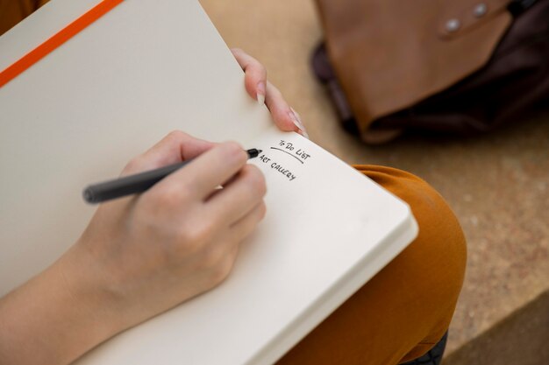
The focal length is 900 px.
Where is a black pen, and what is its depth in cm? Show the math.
Position in the image: (135, 183)
Edges: (84, 197), (260, 150)
Apparent size = sqrt((260 - 84)^2 + (197 - 150)^2) = 182 px
Physical size ≈ 12.3 cm
Distance = focal length * physical size / apparent size = 900 * 12.3 / 182 = 60.8 cm
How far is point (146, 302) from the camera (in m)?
0.657
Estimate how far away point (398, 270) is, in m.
0.698
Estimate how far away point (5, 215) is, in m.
0.701
